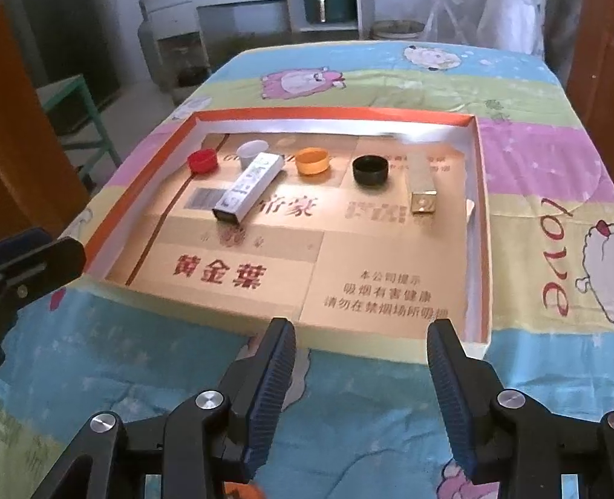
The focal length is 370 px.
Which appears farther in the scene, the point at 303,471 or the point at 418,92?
the point at 418,92

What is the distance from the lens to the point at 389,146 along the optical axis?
33.4 cm

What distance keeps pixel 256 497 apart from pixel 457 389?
0.134 meters

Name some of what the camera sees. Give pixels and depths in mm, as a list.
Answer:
- white patterned box [250,186]: 301 mm
- gold box [424,189]: 256 mm
- shallow orange-rimmed cardboard tray [483,240]: 217 mm

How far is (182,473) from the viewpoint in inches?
2.32

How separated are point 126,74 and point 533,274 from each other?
310.5 cm

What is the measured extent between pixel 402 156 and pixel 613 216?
20.0cm

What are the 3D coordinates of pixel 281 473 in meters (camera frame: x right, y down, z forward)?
(-0.018, 0.119, 0.174)

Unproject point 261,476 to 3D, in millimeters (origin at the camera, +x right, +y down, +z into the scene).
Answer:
(-29, 122, 174)

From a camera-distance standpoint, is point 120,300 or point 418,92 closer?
point 120,300

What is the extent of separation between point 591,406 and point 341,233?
8.10 inches

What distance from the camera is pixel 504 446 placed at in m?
0.064

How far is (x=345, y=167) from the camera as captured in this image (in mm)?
322

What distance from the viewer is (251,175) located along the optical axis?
31.2cm

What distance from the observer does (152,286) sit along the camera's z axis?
275 mm

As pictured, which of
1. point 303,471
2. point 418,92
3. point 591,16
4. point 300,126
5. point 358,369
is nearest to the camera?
point 303,471

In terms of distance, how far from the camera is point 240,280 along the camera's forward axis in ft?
0.861

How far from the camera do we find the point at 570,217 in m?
0.247
